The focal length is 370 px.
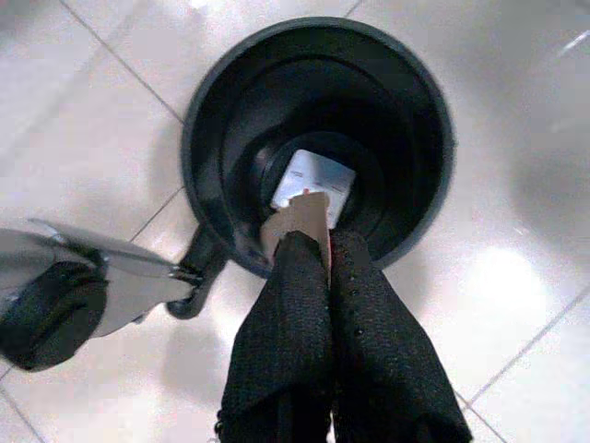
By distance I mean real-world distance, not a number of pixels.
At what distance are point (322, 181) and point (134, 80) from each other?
38.0 cm

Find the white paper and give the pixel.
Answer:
(314, 189)

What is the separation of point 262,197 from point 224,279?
14.6 centimetres

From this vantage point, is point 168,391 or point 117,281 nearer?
point 117,281

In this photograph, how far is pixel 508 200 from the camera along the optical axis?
22.31 inches

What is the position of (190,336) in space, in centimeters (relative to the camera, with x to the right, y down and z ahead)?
(-17.1, 19.2, 59.5)

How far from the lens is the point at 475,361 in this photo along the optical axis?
55.3 centimetres

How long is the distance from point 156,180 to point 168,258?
0.133 m

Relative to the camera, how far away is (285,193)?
572mm

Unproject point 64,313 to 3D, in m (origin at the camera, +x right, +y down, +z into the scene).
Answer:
(-0.167, 0.070, 0.266)

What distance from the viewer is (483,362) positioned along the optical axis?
21.73 inches

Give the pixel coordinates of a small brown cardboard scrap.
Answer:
[300,217]

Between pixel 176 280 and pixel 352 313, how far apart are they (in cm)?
45.0

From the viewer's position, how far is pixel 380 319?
61mm

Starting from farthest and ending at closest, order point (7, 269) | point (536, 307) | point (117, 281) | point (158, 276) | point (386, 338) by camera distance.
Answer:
point (536, 307), point (158, 276), point (117, 281), point (7, 269), point (386, 338)

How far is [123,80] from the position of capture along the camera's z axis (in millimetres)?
653

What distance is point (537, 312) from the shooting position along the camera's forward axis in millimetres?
550

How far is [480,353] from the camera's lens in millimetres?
553

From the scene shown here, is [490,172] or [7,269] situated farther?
[490,172]
